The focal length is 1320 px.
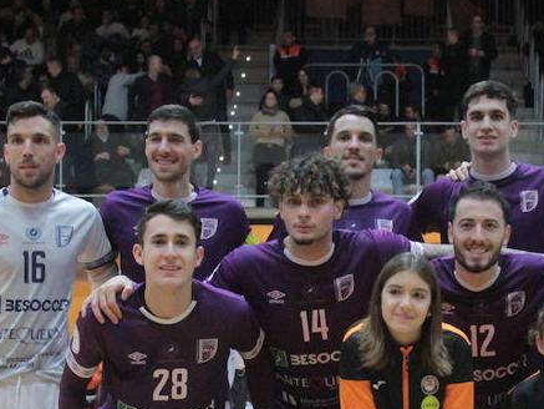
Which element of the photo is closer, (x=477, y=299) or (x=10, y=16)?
(x=477, y=299)

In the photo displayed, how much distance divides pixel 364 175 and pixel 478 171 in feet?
1.97

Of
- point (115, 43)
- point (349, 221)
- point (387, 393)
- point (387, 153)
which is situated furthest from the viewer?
point (115, 43)

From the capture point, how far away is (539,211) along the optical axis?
6.55 metres

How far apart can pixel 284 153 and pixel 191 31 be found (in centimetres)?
811

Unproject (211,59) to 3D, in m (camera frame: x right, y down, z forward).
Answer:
(-0.95, -2.29, 21.25)

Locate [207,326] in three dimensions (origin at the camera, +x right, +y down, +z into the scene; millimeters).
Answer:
(-269, 507, 5532)

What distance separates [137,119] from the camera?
67.1ft

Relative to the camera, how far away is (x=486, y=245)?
18.1 ft

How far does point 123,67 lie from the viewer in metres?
22.3

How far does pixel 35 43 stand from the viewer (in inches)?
933

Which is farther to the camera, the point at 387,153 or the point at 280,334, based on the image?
the point at 387,153

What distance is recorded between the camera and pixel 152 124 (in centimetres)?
639

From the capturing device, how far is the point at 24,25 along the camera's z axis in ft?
79.1

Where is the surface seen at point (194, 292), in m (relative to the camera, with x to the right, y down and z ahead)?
(-0.32, 0.37, 5.60)

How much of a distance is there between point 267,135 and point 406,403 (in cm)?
1167

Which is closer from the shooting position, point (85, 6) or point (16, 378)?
point (16, 378)

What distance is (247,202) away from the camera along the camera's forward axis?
1595 centimetres

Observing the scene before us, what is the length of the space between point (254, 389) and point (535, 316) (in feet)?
4.17

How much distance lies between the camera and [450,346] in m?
5.29

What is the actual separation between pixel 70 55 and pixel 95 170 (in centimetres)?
635

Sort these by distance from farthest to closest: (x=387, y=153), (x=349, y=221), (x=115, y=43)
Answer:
(x=115, y=43) > (x=387, y=153) > (x=349, y=221)

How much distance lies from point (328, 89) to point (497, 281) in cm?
1654
